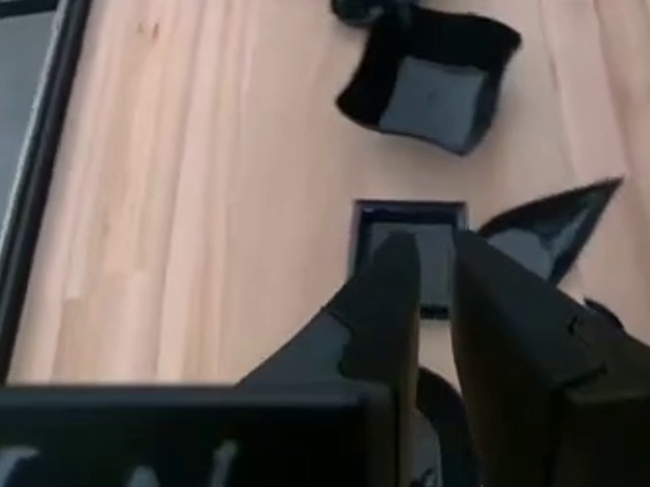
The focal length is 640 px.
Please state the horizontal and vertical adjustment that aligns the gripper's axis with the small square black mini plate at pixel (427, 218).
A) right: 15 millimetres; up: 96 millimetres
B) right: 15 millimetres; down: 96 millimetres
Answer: B
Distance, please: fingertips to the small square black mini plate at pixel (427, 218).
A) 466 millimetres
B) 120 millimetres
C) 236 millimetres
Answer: C
